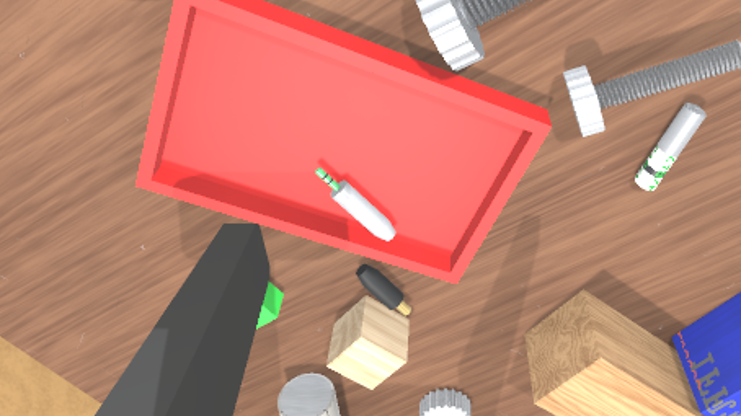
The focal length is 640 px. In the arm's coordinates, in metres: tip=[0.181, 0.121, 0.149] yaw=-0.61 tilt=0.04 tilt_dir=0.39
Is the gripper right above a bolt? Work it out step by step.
Bolt: at (482, 2)
Spot straight below the gripper: (477, 5)
Gap right in the image ≈ 0.001 m
Gap up in the image ≈ 0.011 m
Image right, in the arm's axes = (cos(yaw), sin(yaw)) = (cos(-0.61), sin(-0.61)) = (0.820, -0.573)
Image up, in the arm's axes = (-sin(yaw), cos(yaw)) = (0.573, 0.820)
Move = gap right × image right + gap up × image up = 0.001 × (0.820, -0.573) + 0.011 × (0.573, 0.820) = (0.007, 0.008) m
Goal = tip + move = (0.181, 0.121) + (0.007, 0.008) = (0.188, 0.129) m
Distance to move = √(0.007² + 0.008²) = 0.011 m
Lined up (within 0.02 m)? 0.011 < 0.02, so yes
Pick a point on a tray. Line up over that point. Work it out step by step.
Tray: at (337, 119)
Spot straight below the gripper: (477, 5)
Gap right in the image ≈ -0.063 m
Gap up in the image ≈ -0.050 m
Image right, in the arm's axes = (cos(yaw), sin(yaw)) = (cos(-0.61), sin(-0.61)) = (0.820, -0.573)
Image up, in the arm's axes = (-sin(yaw), cos(yaw)) = (0.573, 0.820)
Move = gap right × image right + gap up × image up = -0.063 × (0.820, -0.573) + (-0.050) × (0.573, 0.820) = (-0.080, -0.005) m
Goal = tip + move = (0.181, 0.121) + (-0.080, -0.005) = (0.101, 0.116) m
Distance to move = √((-0.080)² + (-0.005)²) = 0.080 m
Lined up already (within 0.02 m)? 0.080 ≥ 0.02, so no
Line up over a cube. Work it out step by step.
Cube: at (369, 343)
Spot straight below the gripper: (477, 5)
Gap right in the image ≈ -0.056 m
Gap up in the image ≈ -0.167 m
Image right, in the arm's axes = (cos(yaw), sin(yaw)) = (cos(-0.61), sin(-0.61)) = (0.820, -0.573)
Image up, in the arm's axes = (-sin(yaw), cos(yaw)) = (0.573, 0.820)
Move = gap right × image right + gap up × image up = -0.056 × (0.820, -0.573) + (-0.167) × (0.573, 0.820) = (-0.142, -0.105) m
Goal = tip + move = (0.181, 0.121) + (-0.142, -0.105) = (0.039, 0.016) m
Distance to move = √((-0.142)² + (-0.105)²) = 0.177 m
Lined up already (within 0.02 m)? 0.177 ≥ 0.02, so no
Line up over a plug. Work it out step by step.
Plug: at (359, 208)
Spot straight below the gripper: (477, 5)
Gap right in the image ≈ -0.056 m
Gap up in the image ≈ -0.093 m
Image right, in the arm's axes = (cos(yaw), sin(yaw)) = (cos(-0.61), sin(-0.61)) = (0.820, -0.573)
Image up, in the arm's axes = (-sin(yaw), cos(yaw)) = (0.573, 0.820)
Move = gap right × image right + gap up × image up = -0.056 × (0.820, -0.573) + (-0.093) × (0.573, 0.820) = (-0.099, -0.044) m
Goal = tip + move = (0.181, 0.121) + (-0.099, -0.044) = (0.082, 0.077) m
Distance to move = √((-0.099)² + (-0.044)²) = 0.108 m
Lined up already (within 0.02 m)? 0.108 ≥ 0.02, so no
